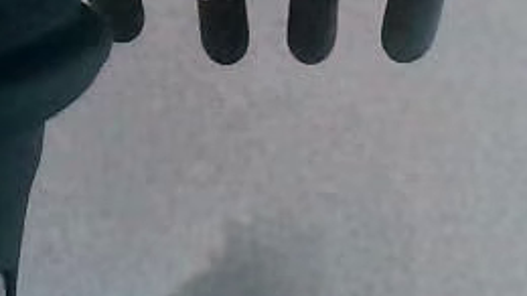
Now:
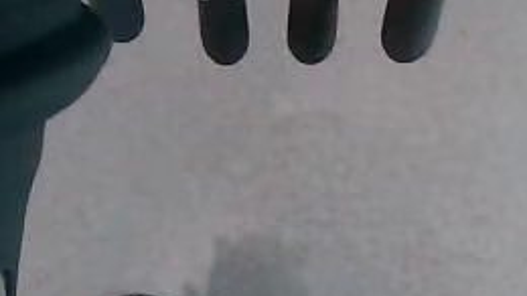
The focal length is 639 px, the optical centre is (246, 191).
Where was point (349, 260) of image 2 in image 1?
[329, 244]
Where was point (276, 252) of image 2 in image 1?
[254, 250]
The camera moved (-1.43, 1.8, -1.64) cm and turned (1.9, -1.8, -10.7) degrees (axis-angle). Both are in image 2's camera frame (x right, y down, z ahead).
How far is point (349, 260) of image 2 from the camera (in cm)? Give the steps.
Same point in image 1: (329, 244)
Lens distortion: small
Without the rotation = (329, 244) rotated by (-1.9, 1.8, 10.7) degrees = (336, 282)
Disparity in y = 282 − 260 = 22 px
Pixels from centre = 282 − 191 = 91 px
Depth = (focal length × move down − pixels from centre × move ahead) ÷ disparity = (639 × 1.8 − 91 × (-1.64)) ÷ 22 = (1150.2 − (-149.24)) ÷ 22 = 1299.44 ÷ 22 = 59.1 cm
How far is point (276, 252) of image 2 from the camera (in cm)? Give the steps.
Same point in image 1: (254, 250)
Lens distortion: small
Without the rotation = (254, 250) rotated by (-1.9, 1.8, 10.7) degrees = (261, 274)
Disparity in y = 274 − 252 = 22 px
Pixels from centre = 274 − 191 = 83 px
Depth = (focal length × move down − pixels from centre × move ahead) ÷ disparity = (639 × 1.8 − 83 × (-1.64)) ÷ 22 = (1150.2 − (-136.12)) ÷ 22 = 1286.32 ÷ 22 = 58.5 cm
